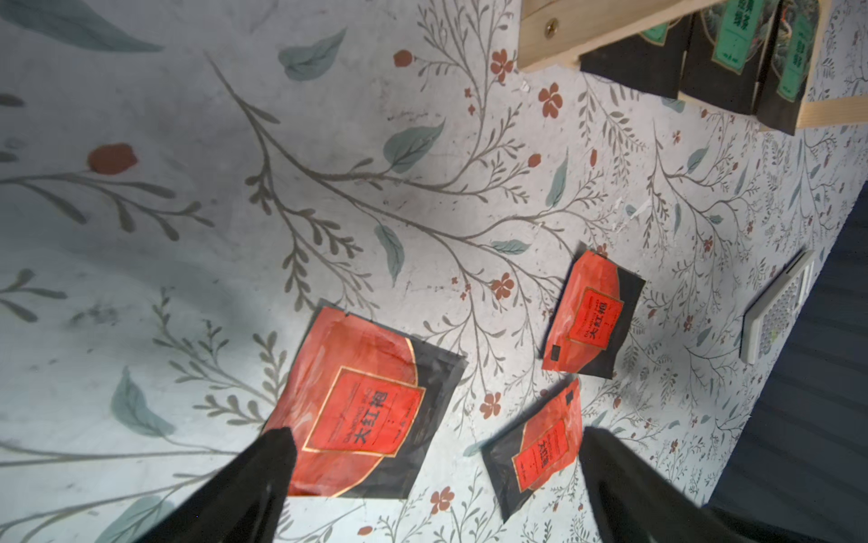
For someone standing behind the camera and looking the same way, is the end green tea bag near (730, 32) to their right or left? right
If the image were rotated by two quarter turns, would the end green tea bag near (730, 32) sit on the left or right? left
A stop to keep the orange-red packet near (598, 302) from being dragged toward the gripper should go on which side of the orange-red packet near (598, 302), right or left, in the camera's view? left
